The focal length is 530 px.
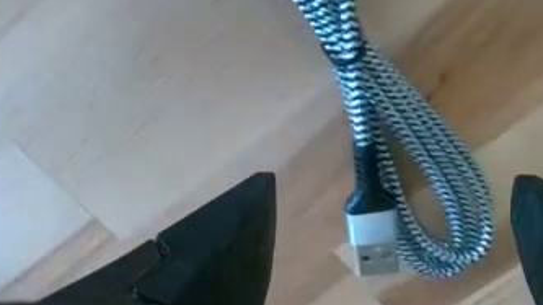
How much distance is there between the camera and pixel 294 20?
0.142 m

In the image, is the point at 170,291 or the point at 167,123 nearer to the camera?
the point at 170,291

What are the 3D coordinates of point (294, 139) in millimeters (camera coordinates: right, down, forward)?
(7, -4, 156)

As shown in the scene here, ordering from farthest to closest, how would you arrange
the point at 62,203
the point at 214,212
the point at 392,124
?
the point at 62,203
the point at 392,124
the point at 214,212

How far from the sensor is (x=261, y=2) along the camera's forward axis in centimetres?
14.0

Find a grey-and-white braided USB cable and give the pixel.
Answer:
(338, 25)

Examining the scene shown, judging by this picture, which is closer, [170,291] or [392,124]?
[170,291]

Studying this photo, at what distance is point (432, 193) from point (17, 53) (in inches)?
4.89

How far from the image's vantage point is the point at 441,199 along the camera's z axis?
15.1 cm

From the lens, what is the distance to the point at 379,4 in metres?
0.139

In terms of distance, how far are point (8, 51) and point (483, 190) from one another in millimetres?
137

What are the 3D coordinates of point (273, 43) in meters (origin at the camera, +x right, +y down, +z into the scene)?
(0.001, -0.030, 0.145)

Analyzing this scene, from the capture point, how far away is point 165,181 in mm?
163

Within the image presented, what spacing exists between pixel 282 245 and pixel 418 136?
57mm

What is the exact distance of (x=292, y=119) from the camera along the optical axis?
0.153 metres

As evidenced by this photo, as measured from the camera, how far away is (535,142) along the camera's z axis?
0.502ft

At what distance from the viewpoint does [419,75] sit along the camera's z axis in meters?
0.146
